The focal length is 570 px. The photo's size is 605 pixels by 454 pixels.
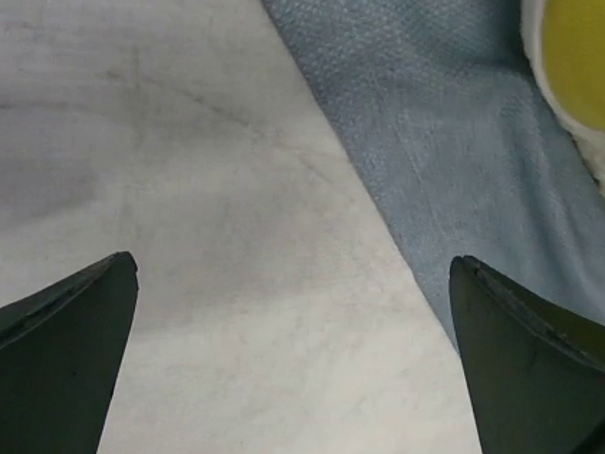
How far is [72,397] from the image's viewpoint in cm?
11.3

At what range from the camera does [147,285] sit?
0.657 feet

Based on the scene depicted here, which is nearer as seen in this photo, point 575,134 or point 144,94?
point 144,94

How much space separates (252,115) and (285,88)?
1.5 centimetres

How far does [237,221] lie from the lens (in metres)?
0.205

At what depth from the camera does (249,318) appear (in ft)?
0.759

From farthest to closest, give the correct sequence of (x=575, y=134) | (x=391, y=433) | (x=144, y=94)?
(x=391, y=433) → (x=575, y=134) → (x=144, y=94)

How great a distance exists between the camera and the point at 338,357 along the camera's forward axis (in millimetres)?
271

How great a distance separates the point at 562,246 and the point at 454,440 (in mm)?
163

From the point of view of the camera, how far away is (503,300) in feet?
0.355

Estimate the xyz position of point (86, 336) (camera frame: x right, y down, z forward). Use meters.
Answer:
(-0.045, 0.023, 0.119)

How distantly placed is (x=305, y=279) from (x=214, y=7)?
115 mm

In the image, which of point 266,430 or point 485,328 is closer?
point 485,328

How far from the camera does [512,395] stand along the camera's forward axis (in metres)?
0.103

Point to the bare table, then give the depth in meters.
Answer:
(74,65), 0.154 meters

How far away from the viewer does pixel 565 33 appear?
0.558ft

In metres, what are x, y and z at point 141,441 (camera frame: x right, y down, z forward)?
(-0.066, 0.089, 0.238)

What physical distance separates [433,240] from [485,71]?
79mm
